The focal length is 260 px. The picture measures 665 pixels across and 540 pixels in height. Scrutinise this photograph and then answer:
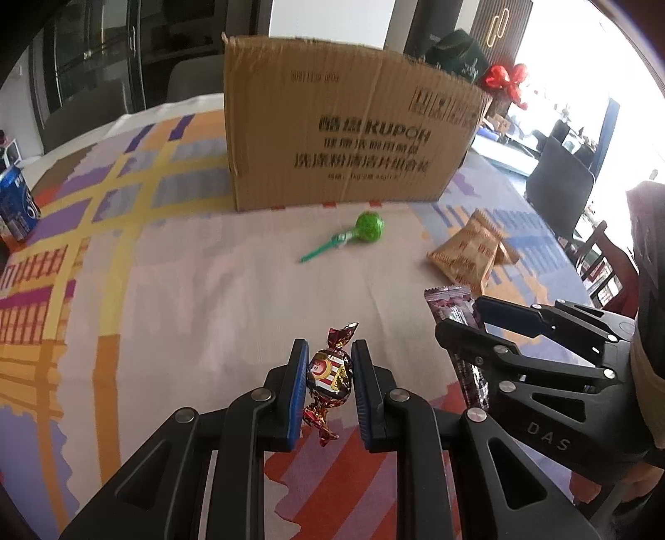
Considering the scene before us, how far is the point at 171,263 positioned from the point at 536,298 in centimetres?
36.8

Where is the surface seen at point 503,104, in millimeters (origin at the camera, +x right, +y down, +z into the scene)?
(1774, -1815, 1661)

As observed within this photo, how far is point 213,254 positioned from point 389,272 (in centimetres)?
14.3

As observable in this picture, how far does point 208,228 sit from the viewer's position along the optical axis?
20.3cm

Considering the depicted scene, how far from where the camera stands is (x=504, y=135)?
1.860m

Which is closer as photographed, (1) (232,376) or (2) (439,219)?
(1) (232,376)

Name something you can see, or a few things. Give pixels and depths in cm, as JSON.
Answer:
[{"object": "twist candy", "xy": [331, 373], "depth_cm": 11.0}, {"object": "desk", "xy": [200, 282], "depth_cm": 17.3}, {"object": "box", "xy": [350, 125], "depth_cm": 16.8}]

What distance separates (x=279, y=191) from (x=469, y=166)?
35.8cm

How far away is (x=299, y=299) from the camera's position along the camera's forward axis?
179 mm

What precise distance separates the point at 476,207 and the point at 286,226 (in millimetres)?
254

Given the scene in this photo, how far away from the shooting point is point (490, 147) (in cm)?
190.3

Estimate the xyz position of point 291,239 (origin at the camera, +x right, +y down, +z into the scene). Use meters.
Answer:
(-0.031, -0.036, 0.209)

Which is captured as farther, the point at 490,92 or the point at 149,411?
the point at 490,92

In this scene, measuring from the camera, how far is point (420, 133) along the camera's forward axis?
0.185 metres

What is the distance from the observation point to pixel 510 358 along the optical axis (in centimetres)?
9.1

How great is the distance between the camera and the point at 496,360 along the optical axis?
0.095m

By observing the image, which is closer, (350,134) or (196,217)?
(350,134)

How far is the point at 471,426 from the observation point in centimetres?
5.9
